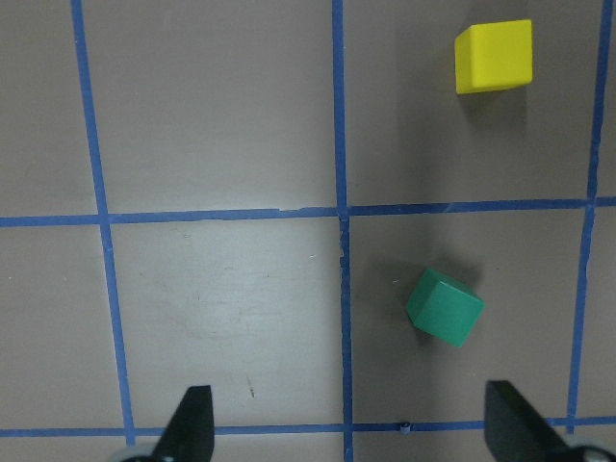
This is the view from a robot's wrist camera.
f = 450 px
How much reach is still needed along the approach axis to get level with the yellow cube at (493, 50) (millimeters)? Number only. 228
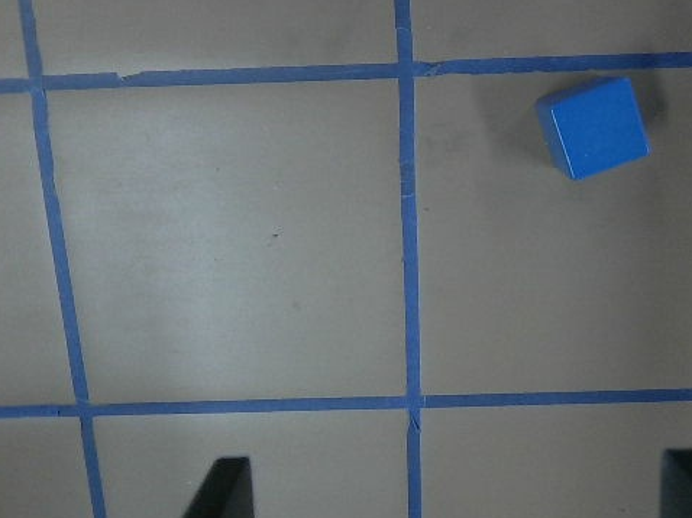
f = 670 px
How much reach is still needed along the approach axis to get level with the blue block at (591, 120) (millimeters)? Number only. 251
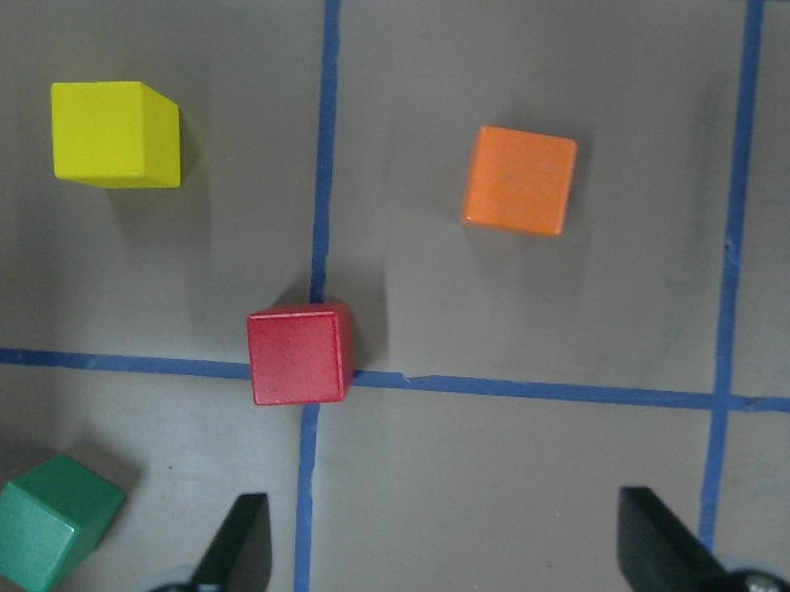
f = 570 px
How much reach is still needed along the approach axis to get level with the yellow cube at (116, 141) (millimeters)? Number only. 148
